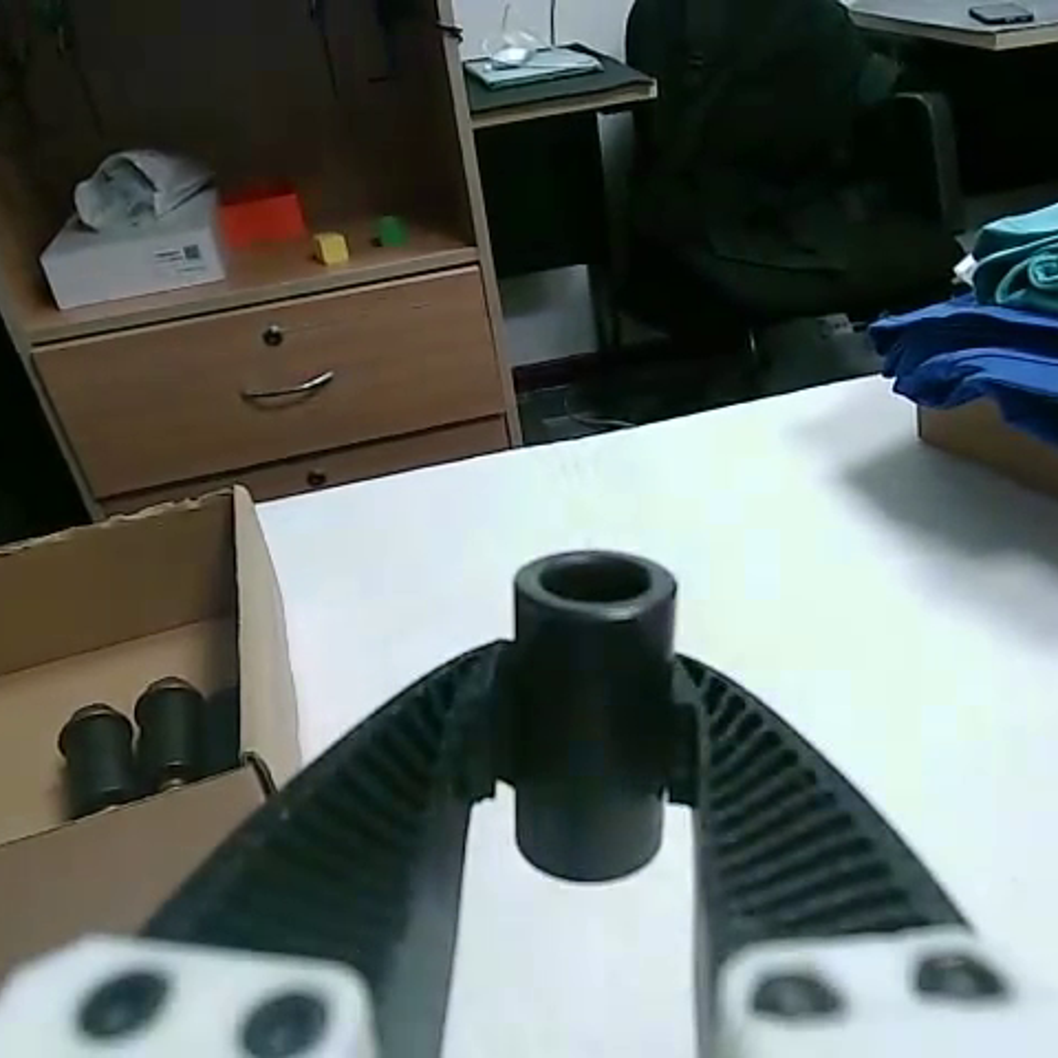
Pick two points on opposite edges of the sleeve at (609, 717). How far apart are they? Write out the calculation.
True span ≈ 2.1 cm
Endpoints: (508, 712), (676, 721)
Span in the image = sqrt((676 - 508)^2 + (721 - 712)^2) = 168 px
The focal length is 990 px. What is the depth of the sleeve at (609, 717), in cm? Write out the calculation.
Distance = focal length * true span / span in the image = 990 * 2.1 / 168 = 12.4 cm
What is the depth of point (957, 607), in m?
0.323
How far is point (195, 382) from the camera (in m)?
1.018
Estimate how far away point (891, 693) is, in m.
0.294
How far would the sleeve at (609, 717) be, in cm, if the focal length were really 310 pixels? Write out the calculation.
Distance = focal length * true span / span in the image = 310 * 2.1 / 168 = 3.9 cm
